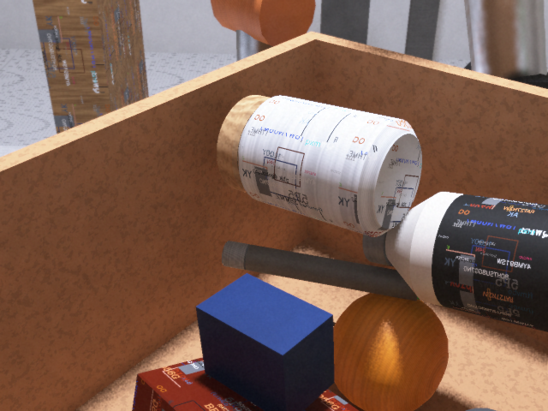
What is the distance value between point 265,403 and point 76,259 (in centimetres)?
13.7

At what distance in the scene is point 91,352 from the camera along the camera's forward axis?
39.7cm

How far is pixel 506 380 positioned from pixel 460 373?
0.028 meters

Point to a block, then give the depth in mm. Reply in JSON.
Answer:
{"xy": [267, 344], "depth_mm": 273}

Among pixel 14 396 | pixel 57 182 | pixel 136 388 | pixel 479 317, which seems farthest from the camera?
pixel 479 317

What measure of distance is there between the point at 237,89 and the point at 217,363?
0.606ft

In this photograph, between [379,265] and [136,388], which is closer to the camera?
[136,388]

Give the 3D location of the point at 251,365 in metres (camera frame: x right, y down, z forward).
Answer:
(-0.010, 0.068, 0.286)

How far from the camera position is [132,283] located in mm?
405

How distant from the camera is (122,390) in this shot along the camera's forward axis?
0.416m

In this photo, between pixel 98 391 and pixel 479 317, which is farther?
pixel 479 317

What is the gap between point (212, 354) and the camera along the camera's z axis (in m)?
0.304

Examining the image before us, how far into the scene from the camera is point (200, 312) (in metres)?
0.297

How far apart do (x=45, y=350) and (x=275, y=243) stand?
0.667 ft

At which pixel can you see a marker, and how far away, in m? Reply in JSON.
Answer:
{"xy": [317, 270], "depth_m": 0.384}

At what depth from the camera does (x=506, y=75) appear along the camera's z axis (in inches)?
19.75

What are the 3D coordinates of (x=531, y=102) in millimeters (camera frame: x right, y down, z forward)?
(149, -60, 390)

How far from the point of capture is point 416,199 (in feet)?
1.545

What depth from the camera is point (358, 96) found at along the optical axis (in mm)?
466
